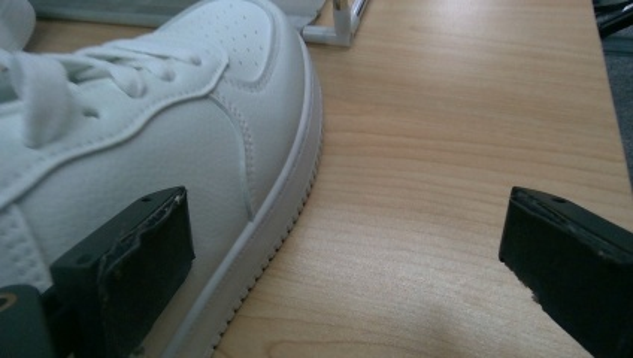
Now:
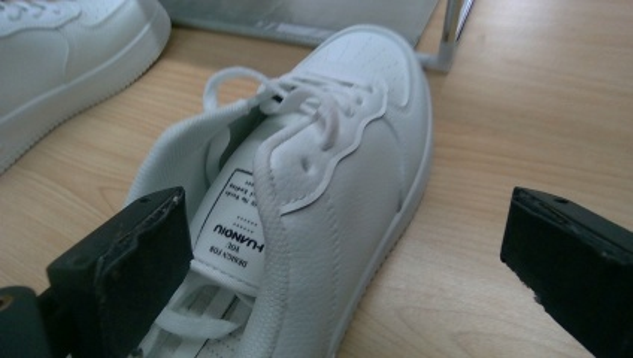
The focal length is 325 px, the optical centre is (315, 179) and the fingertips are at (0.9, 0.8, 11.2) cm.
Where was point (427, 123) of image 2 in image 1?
[302, 102]
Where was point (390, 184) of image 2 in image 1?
[222, 185]
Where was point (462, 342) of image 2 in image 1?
out of view
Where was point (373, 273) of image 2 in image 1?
[237, 301]
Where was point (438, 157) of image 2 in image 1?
[330, 145]
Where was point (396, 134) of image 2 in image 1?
[234, 118]
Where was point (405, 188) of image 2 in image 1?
[253, 190]
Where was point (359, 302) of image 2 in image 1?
[217, 340]
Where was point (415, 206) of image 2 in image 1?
[296, 208]
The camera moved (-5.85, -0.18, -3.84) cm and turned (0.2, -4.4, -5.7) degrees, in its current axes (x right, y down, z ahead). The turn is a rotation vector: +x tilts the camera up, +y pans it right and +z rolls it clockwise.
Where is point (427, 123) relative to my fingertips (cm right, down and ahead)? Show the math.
Same point in image 1: (302, 102)
Lens distortion: small
With the camera's turn undone = (302, 102) rotated by (-0.2, 4.4, 5.7) degrees = (335, 103)
Shift in x = 335 - 427 = -92 px
Pixels from centre = 335 - 315 = 20 px
Depth = (focal length * move right - pixels from centre * move ahead) / shift = (325 * (-5.85) - 20 * (-3.84)) / (-92) = (-1901.25 - (-76.8)) / (-92) = -1824.45 / (-92) = 19.8 cm
Right of the camera = (x - centre x) * depth / focal length = (427 - 315) * 19.8 / 325 = 6.8 cm
Down from the camera = (y - centre y) * depth / focal length = (123 - 179) * 19.8 / 325 = -3.4 cm
Offset = (right, down, depth) - fingertips = (6.8, -3.4, 19.8) - (0.9, 0.8, 11.2) = (5.9, -4.2, 8.6) cm
Is that point where the fingertips would close? no
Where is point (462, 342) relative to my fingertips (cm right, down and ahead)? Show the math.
Same point in image 1: out of view, so can't triangulate
Depth ≈ 15.9 cm
Right of the camera = (x - centre x) * depth / focal length = (462 - 315) * 15.9 / 325 = 7.2 cm
Down from the camera = (y - centre y) * depth / focal length = (342 - 179) * 15.9 / 325 = 8.0 cm
Offset = (right, down, depth) - fingertips = (7.2, 8.0, 15.9) - (0.9, 0.8, 11.2) = (6.3, 7.2, 4.7) cm
Is that point where the fingertips would close? no
